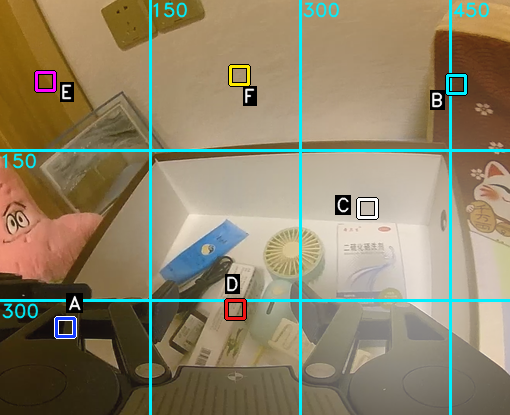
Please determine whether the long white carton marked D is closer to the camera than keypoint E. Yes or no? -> yes
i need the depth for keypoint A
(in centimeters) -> Somewhere near 6.3 centimetres.
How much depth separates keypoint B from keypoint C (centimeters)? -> 11.8 centimetres.
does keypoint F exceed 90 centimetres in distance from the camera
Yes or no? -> no
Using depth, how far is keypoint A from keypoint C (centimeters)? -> Around 30.8 centimetres, point to point.
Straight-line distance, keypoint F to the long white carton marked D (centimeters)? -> Best guess: 34.0 centimetres.
